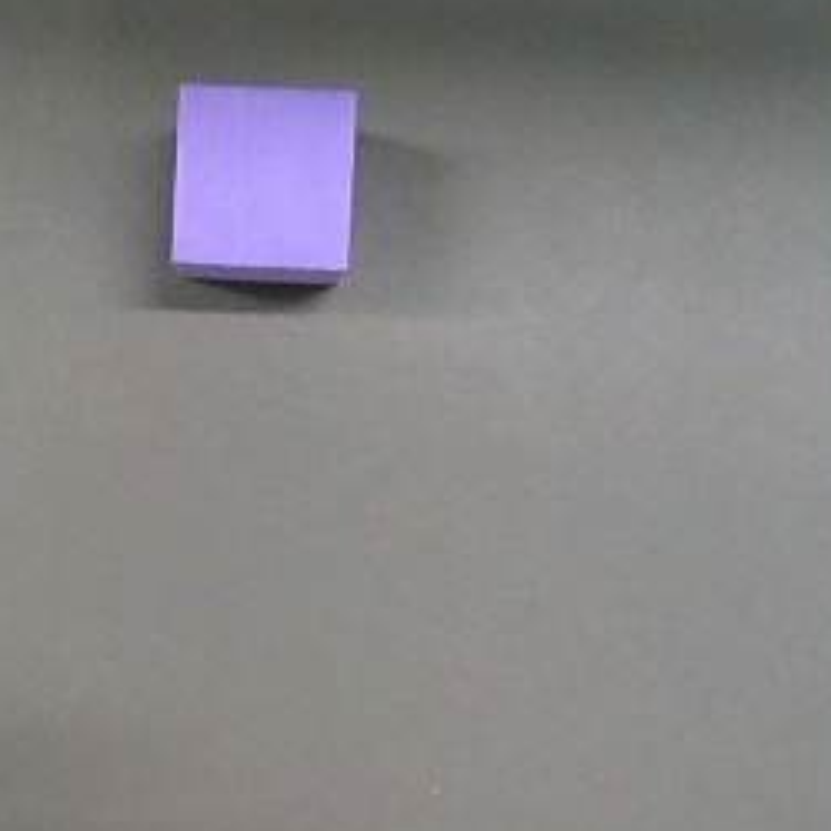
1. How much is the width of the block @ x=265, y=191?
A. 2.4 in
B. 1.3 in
A
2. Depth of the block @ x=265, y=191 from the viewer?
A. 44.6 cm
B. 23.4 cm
A
